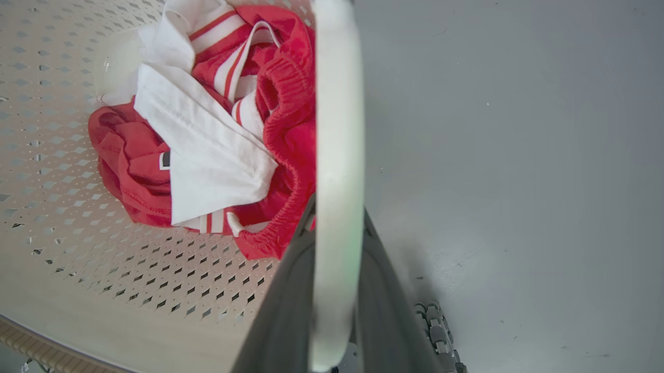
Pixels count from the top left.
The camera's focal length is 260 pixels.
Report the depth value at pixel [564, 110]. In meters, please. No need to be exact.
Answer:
roughly 0.38 meters
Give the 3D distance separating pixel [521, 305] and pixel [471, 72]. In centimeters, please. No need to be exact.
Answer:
roughly 40 centimeters
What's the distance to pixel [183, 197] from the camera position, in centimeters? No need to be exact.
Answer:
roughly 20 centimeters
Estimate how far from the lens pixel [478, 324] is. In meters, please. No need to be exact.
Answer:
roughly 0.45 meters
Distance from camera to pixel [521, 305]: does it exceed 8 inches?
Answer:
yes
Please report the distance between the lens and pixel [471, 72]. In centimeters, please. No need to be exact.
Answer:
roughly 40 centimeters
